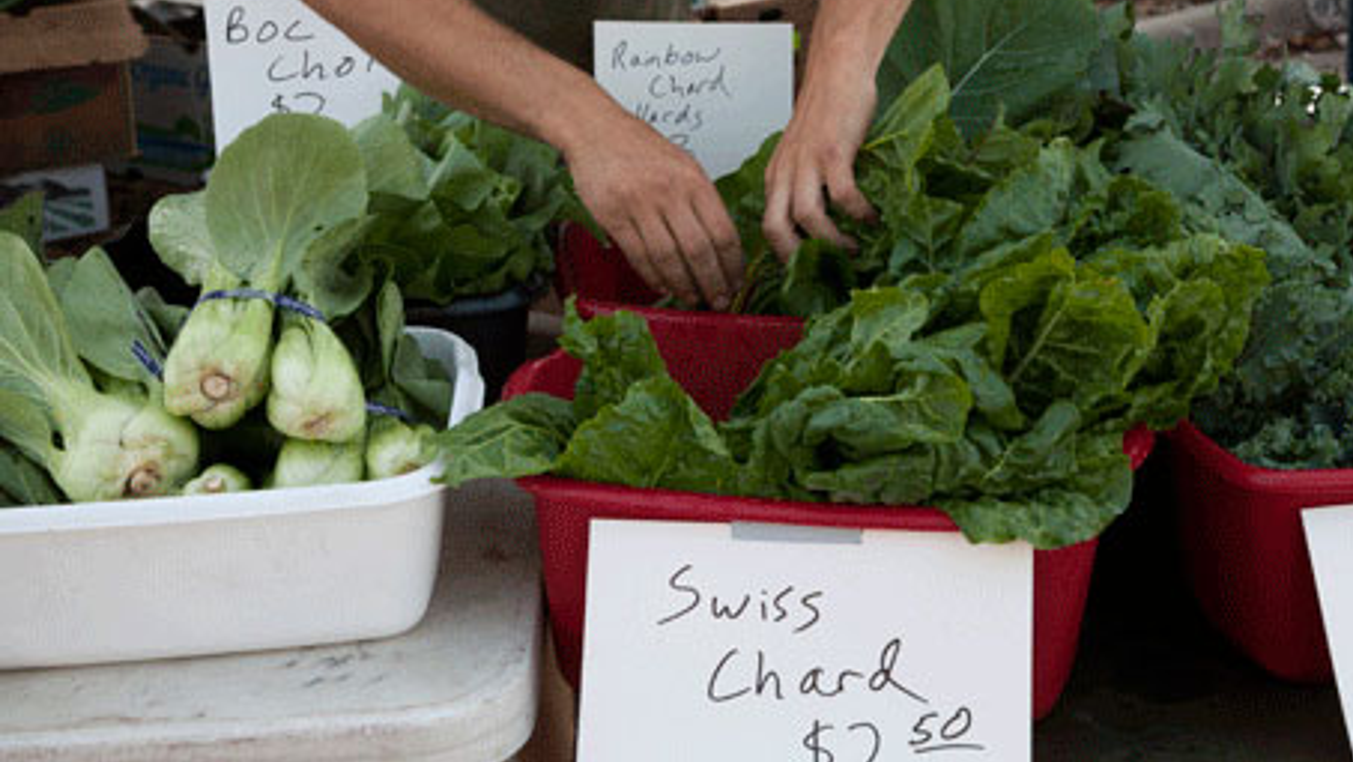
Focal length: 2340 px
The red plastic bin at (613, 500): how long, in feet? 1.1
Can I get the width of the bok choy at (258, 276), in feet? 0.3
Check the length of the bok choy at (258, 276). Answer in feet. 0.6
